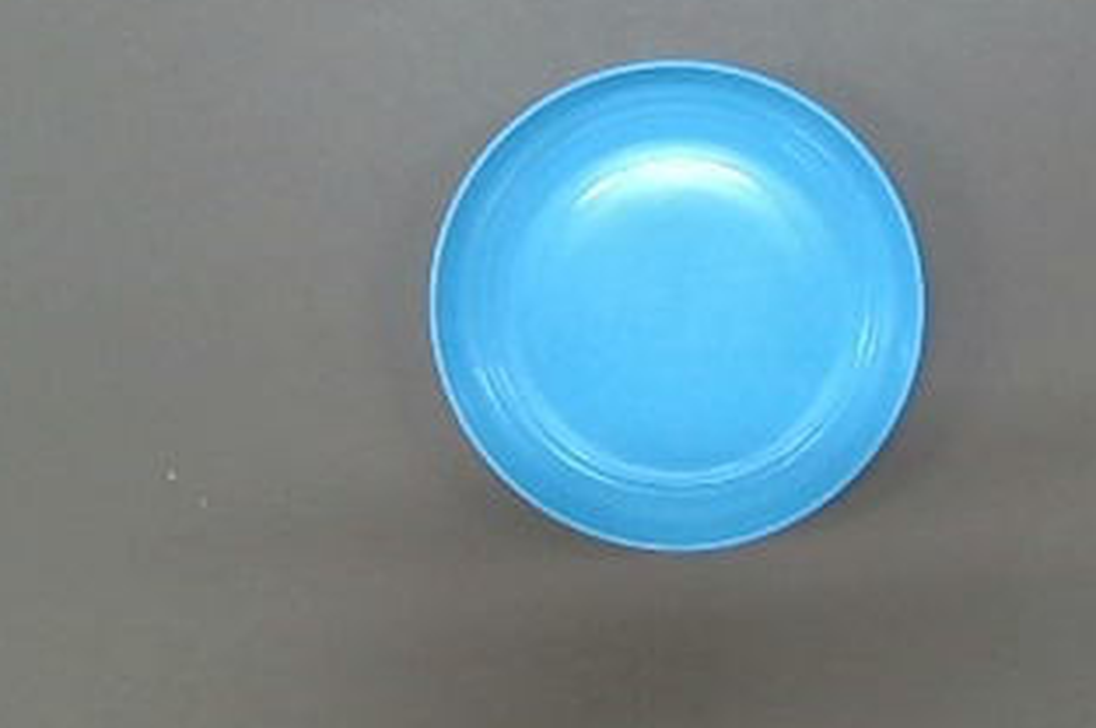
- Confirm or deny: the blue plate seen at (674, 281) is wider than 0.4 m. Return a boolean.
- False
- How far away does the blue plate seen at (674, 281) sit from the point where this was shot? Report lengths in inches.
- Estimated at 22.0 in.
